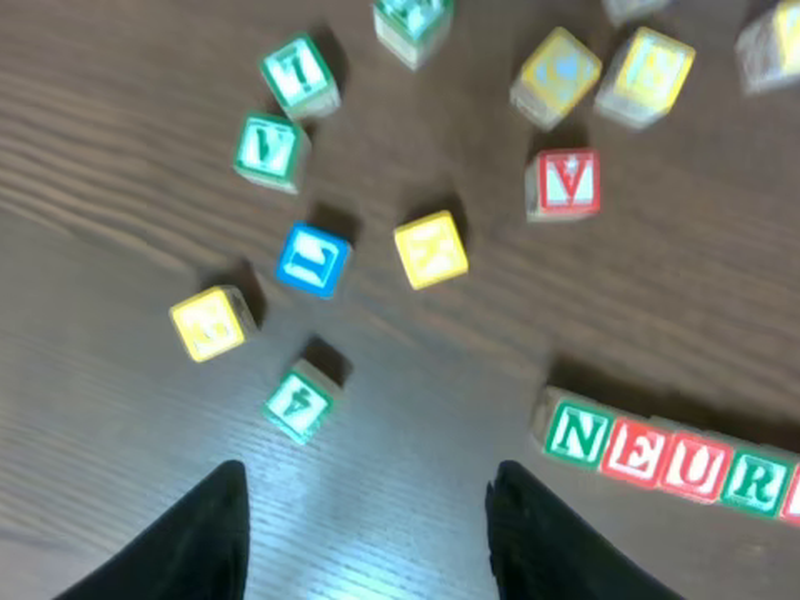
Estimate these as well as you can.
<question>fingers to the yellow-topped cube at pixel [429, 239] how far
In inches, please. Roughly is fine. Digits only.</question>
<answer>8</answer>
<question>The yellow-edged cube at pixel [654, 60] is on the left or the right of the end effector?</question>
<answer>right</answer>
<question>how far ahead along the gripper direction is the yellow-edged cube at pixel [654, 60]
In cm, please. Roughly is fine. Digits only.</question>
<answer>22</answer>
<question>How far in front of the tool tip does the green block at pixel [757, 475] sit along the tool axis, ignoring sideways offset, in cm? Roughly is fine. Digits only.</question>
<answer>13</answer>
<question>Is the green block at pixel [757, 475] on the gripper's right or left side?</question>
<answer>right</answer>
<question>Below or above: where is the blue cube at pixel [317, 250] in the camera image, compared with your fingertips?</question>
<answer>Above.</answer>
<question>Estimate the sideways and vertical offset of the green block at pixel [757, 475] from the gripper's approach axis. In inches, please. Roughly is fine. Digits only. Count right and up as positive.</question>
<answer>(8, -5)</answer>
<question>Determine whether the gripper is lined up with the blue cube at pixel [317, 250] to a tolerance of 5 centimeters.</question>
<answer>Yes.</answer>
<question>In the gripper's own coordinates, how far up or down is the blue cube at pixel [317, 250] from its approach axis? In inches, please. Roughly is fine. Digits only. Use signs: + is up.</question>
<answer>-1</answer>
